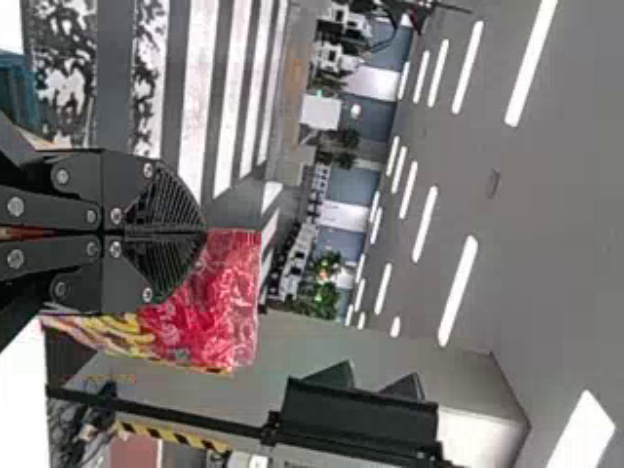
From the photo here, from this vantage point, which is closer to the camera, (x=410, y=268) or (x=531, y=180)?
(x=531, y=180)

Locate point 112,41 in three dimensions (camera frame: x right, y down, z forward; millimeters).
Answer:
(-970, -937, 2085)

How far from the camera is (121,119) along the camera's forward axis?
231.7 cm

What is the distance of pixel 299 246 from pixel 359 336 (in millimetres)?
8471

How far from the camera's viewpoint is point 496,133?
13.910ft

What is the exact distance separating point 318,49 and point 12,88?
8.83 metres

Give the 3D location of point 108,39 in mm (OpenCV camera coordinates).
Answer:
(-977, -935, 2061)

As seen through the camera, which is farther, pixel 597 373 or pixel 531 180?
pixel 531 180

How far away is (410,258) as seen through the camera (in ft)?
23.97

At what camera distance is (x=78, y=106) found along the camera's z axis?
1946 mm

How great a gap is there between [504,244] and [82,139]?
3.13 metres

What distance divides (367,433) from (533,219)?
2.09m

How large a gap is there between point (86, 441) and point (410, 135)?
30.543ft

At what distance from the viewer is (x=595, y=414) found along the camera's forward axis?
2004 millimetres

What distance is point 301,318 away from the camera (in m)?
3.40

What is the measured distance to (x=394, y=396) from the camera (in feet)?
6.36

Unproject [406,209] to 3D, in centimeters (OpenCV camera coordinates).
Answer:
(193.5, -49.9, 855.0)

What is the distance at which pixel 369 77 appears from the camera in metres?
14.51

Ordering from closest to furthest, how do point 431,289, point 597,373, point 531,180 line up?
point 597,373 → point 531,180 → point 431,289

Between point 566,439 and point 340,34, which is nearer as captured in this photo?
point 566,439

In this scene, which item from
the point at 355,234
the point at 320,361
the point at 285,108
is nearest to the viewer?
the point at 320,361

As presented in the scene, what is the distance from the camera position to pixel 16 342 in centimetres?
73.5

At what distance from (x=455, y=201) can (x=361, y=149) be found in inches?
399.30
